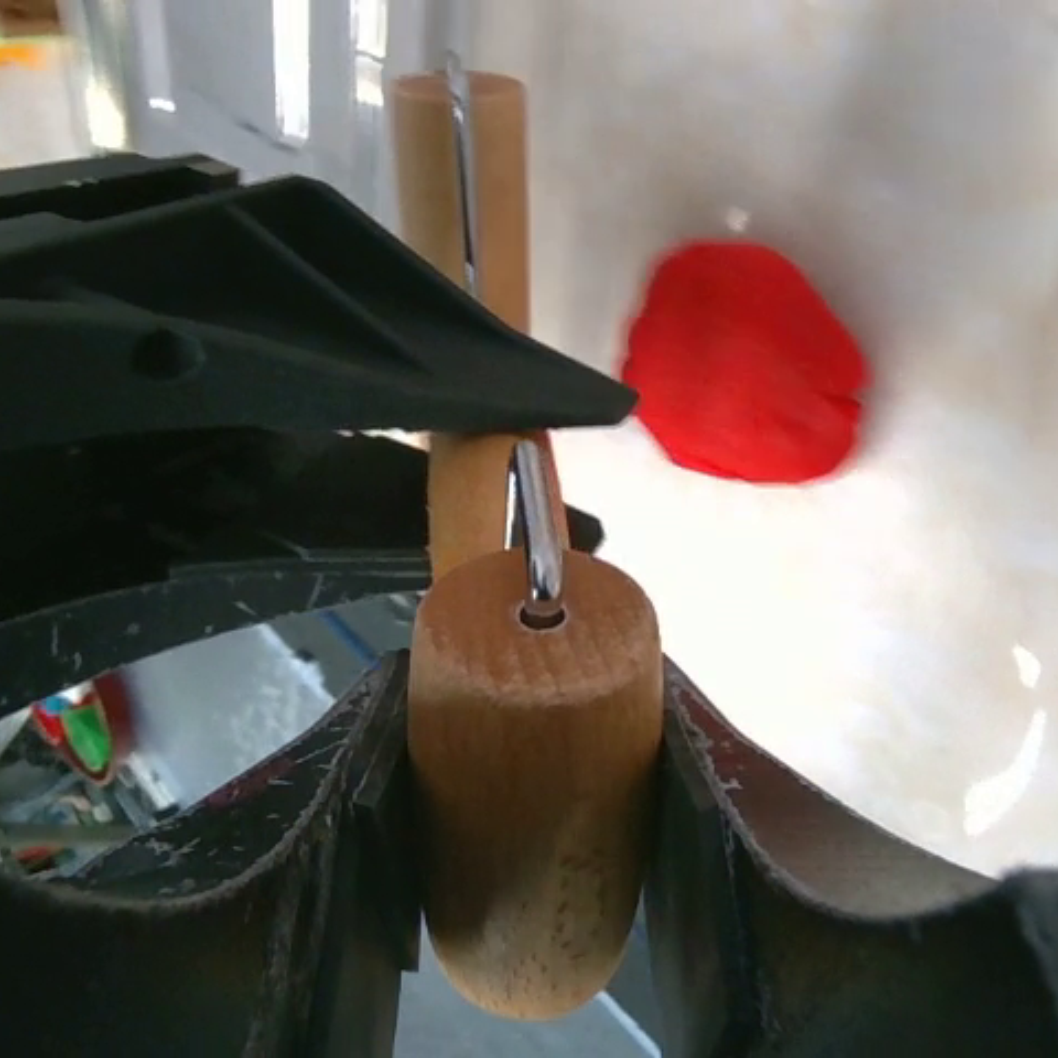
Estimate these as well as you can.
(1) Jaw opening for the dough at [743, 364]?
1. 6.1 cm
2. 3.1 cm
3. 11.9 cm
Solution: 1
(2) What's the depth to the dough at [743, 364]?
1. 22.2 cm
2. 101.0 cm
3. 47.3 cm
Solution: 1
